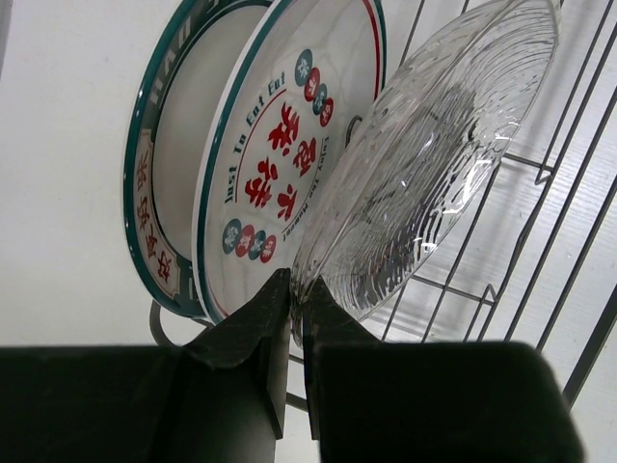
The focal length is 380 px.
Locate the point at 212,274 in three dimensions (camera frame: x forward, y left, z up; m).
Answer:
(0.165, 0.043, -0.016)

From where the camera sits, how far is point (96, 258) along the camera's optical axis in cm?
36.3

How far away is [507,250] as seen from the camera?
0.30 metres

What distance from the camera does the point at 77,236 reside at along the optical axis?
0.36m

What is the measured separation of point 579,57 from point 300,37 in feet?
0.76

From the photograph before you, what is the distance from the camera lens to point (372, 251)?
0.18m

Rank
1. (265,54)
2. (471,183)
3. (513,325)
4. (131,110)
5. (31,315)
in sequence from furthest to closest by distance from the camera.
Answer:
(31,315) > (131,110) > (513,325) > (471,183) > (265,54)

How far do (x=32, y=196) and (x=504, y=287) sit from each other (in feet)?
1.46

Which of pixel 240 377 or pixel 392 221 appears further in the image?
pixel 392 221

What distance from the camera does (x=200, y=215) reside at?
0.13m

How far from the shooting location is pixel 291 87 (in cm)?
19.0

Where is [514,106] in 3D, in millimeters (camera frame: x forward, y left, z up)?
(176, -96, 61)

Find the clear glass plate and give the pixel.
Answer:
(434, 163)

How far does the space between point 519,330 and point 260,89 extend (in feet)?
0.93

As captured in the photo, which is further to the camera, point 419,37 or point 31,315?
point 31,315

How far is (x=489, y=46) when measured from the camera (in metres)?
0.15

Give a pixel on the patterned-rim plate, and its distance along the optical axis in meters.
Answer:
[159,203], 0.167 meters

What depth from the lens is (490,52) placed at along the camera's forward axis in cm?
14.9

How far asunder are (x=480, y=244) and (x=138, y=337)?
32.8 centimetres
